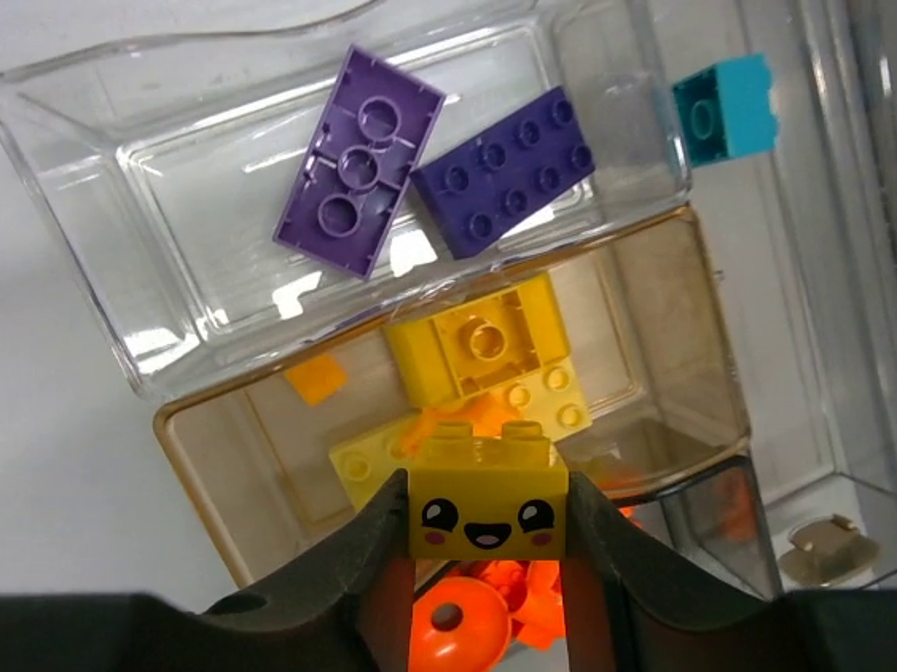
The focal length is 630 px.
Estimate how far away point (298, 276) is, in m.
0.217
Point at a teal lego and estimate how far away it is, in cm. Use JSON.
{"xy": [724, 109], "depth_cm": 21.0}
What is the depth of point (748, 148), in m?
0.215
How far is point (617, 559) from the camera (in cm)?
9.0
